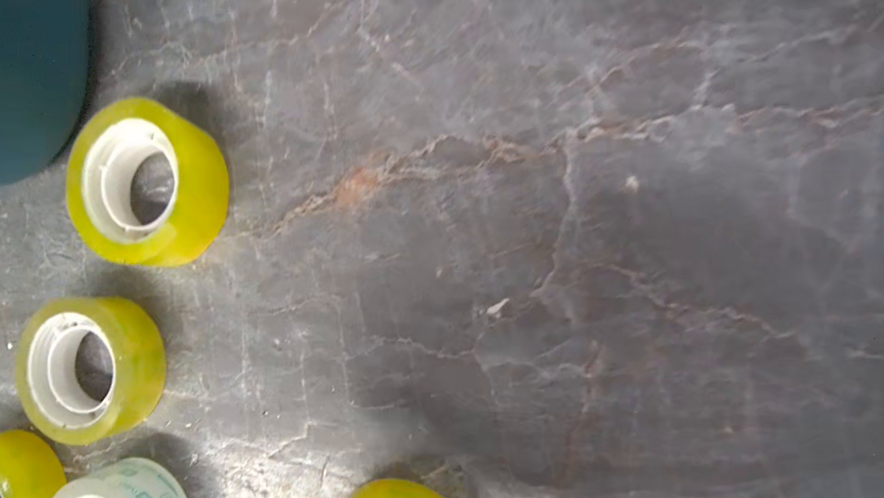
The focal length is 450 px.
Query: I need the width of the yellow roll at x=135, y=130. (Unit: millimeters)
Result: 52
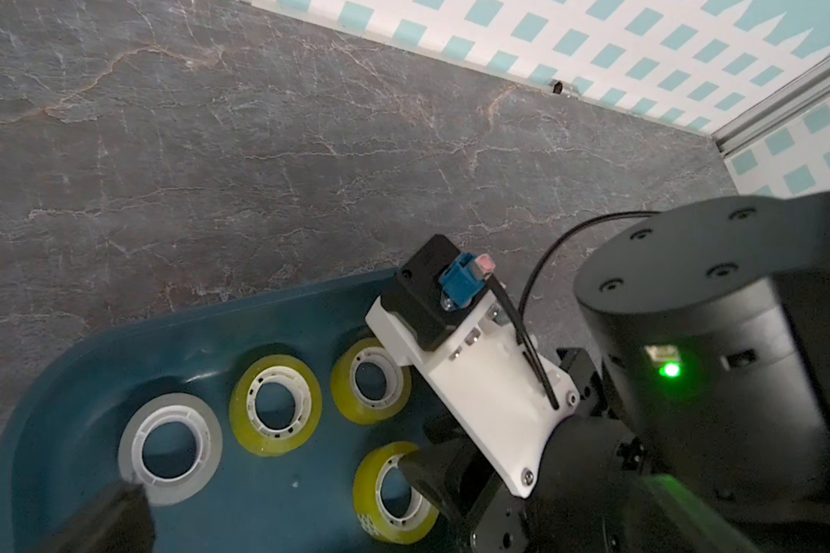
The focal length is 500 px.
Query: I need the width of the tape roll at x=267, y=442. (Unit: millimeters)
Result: 49
